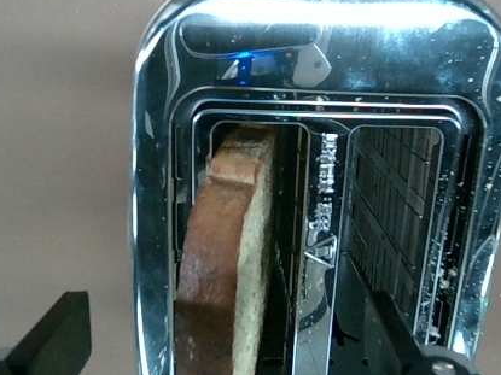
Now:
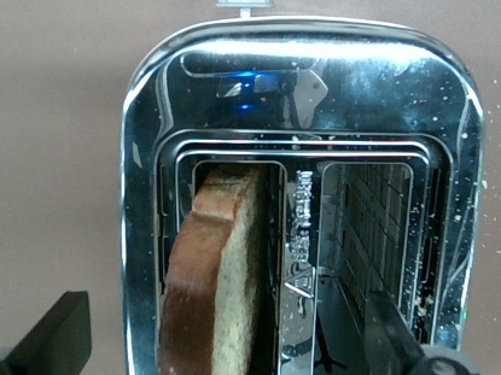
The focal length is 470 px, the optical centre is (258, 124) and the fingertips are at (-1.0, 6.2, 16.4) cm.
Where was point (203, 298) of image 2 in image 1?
[224, 264]
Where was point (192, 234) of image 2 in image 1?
[212, 197]
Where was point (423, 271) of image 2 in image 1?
[447, 243]
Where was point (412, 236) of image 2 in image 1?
[439, 205]
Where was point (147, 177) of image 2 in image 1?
[162, 138]
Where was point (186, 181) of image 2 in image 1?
[202, 143]
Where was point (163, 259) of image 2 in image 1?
[176, 226]
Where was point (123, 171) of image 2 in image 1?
[135, 133]
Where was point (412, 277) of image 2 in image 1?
[437, 248]
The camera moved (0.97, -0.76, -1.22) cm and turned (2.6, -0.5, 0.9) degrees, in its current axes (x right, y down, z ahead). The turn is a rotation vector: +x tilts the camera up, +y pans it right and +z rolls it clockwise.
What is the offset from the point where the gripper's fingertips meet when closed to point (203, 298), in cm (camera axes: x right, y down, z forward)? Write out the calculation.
Same point in image 1: (224, 264)
Lens distortion: small
Corrected for the turn = (224, 264) rotated by (-2.6, 0.5, -0.9) degrees = (230, 288)
Disparity in x = 230 - 203 = 27 px
Pixels from centre = 230 - 258 = -28 px
Depth = (focal length * move right - pixels from centre * move ahead) / disparity = (470 * 0.97 - (-28) * (-1.22)) / 27 = (455.9 - 34.16) / 27 = 421.74 / 27 = 15.6 cm
Right of the camera = (x - centre x) * depth / focal length = (203 - 258) * 15.6 / 470 = -1.8 cm
Down from the camera = (y - centre y) * depth / focal length = (298 - 124) * 15.6 / 470 = 5.8 cm
Offset = (right, down, depth) - fingertips = (-1.8, 5.8, 15.6) - (-1.0, 6.2, 16.4) = (-0.8, -0.4, -0.8) cm
Would closing now pinch that exact spot? yes
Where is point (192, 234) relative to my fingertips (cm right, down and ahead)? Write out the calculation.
Same point in image 1: (212, 197)
Lens distortion: small
Corrected for the turn = (212, 197) rotated by (-2.6, 0.5, -0.9) degrees = (217, 220)
Disparity in x = 217 - 192 = 25 px
Pixels from centre = 217 - 258 = -41 px
Depth = (focal length * move right - pixels from centre * move ahead) / disparity = (470 * 0.97 - (-41) * (-1.22)) / 25 = (455.9 - 50.02) / 25 = 405.88 / 25 = 16.2 cm
Right of the camera = (x - centre x) * depth / focal length = (192 - 258) * 16.2 / 470 = -2.3 cm
Down from the camera = (y - centre y) * depth / focal length = (234 - 124) * 16.2 / 470 = 3.8 cm
Offset = (right, down, depth) - fingertips = (-2.3, 3.8, 16.2) - (-1.0, 6.2, 16.4) = (-1.3, -2.4, -0.2) cm
Would closing now pinch that exact spot? no
